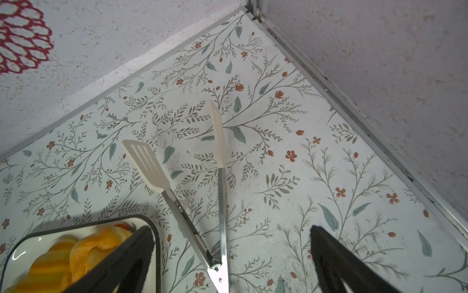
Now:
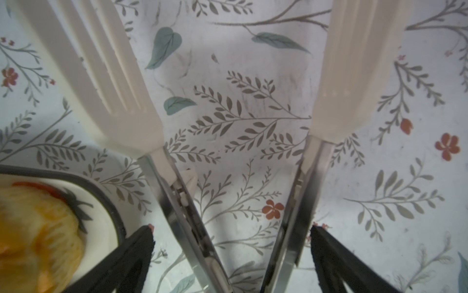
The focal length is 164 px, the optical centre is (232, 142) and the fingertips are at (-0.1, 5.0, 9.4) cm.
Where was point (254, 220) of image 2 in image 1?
[216, 216]
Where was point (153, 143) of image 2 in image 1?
[166, 187]
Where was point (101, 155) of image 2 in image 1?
[146, 206]
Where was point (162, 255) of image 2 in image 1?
[176, 250]
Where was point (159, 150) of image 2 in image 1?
[168, 189]
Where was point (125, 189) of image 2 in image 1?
[157, 219]
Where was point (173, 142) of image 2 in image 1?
[175, 190]
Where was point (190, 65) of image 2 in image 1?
[179, 157]
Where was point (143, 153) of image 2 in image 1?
[162, 190]
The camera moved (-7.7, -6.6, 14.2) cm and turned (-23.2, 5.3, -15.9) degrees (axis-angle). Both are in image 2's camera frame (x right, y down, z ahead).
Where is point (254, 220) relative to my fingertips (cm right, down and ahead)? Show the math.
Same point in image 1: (216, 216)
Lens distortion: small
With the camera's turn undone = (216, 216) rotated by (23.2, -5.3, 15.9) degrees = (193, 138)
Disparity in y = 138 - 220 = -82 px
Pixels from centre = 138 - 142 = -4 px
Depth = (focal length * move down - pixels from centre * move ahead) / disparity = (164 * (-6.6) - (-4) * 14.2) / (-82) = (-1082.4 - (-56.8)) / (-82) = -1025.6 / (-82) = 12.5 cm
Right of the camera: about 1.6 cm
Down from the camera: about 5.5 cm
From the fingertips = (right, down, depth) - fingertips = (1.6, 5.5, 12.5) - (-0.1, 5.0, 9.4) = (1.7, 0.5, 3.1) cm
Between the fingers? no
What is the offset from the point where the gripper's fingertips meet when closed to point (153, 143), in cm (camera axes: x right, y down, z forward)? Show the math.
Same point in image 1: (166, 187)
Lens distortion: small, but non-square pixels can throw off triangulation
Depth by eye: about 8.3 cm
Right of the camera = (x - centre x) * depth / focal length = (153 - 232) * 8.3 / 164 = -4.0 cm
Down from the camera = (y - centre y) * depth / focal length = (143 - 142) * 8.3 / 164 = 0.1 cm
From the fingertips = (right, down, depth) - fingertips = (-4.0, 0.1, 8.3) - (-0.1, 5.0, 9.4) = (-3.9, -4.9, -1.1) cm
Between the fingers? no
